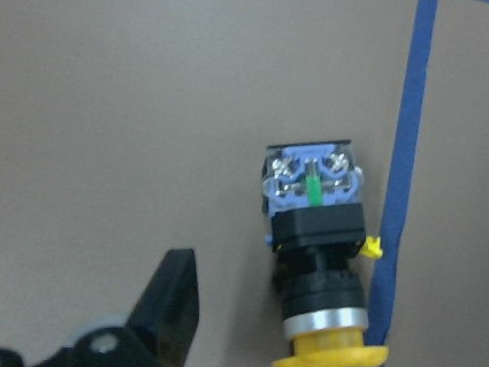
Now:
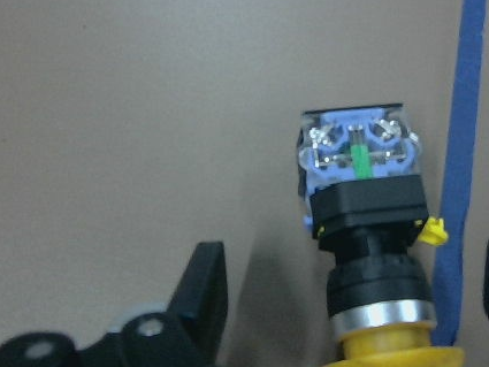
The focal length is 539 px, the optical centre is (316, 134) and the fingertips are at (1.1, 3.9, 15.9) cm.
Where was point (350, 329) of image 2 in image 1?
[297, 331]
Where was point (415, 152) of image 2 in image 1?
[359, 183]
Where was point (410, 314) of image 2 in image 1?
[346, 319]
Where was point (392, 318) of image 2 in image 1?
[332, 322]
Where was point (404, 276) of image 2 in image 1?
[343, 288]
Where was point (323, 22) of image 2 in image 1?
[289, 55]
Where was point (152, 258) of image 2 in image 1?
[137, 264]
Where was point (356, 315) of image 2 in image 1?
[303, 320]
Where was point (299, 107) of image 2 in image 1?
[266, 136]
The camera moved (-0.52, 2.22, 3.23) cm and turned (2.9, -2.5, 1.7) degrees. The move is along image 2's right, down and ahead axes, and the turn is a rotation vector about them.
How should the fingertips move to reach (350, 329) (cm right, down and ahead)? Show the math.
In image 1: (297, 331)
Lens distortion: small
Corrected for the turn = (297, 331) rotated by (-2.9, 2.5, -1.7) degrees = (327, 363)
Parallax in y = 363 - 329 = 34 px
Pixels from centre = 363 - 134 = 229 px
Depth = (focal length * move down - pixels from centre * move ahead) / parallax = (539 * 2.22 - 229 * 3.23) / 34 = (1196.58 - 739.67) / 34 = 456.91 / 34 = 13.4 cm
Right of the camera = (x - centre x) * depth / focal length = (350 - 316) * 13.4 / 539 = 0.8 cm
Down from the camera = (y - centre y) * depth / focal length = (329 - 134) * 13.4 / 539 = 4.8 cm
From the fingertips = (right, down, depth) - fingertips = (0.8, 4.8, 13.4) - (1.1, 3.9, 15.9) = (-0.3, 0.9, -2.5) cm
Between the fingers? maybe
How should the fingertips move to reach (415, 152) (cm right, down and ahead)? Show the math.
In image 1: (359, 183)
Lens distortion: small
Corrected for the turn = (359, 183) rotated by (-2.9, 2.5, -1.7) degrees = (385, 209)
Parallax in y = 209 - 152 = 57 px
Pixels from centre = 209 - 134 = 75 px
Depth = (focal length * move down - pixels from centre * move ahead) / parallax = (539 * 2.22 - 75 * 3.23) / 57 = (1196.58 - 242.25) / 57 = 954.33 / 57 = 16.7 cm
Right of the camera = (x - centre x) * depth / focal length = (415 - 316) * 16.7 / 539 = 3.1 cm
Down from the camera = (y - centre y) * depth / focal length = (152 - 134) * 16.7 / 539 = 0.6 cm
From the fingertips = (right, down, depth) - fingertips = (3.1, 0.6, 16.7) - (1.1, 3.9, 15.9) = (2.0, -3.3, 0.8) cm
Between the fingers? no
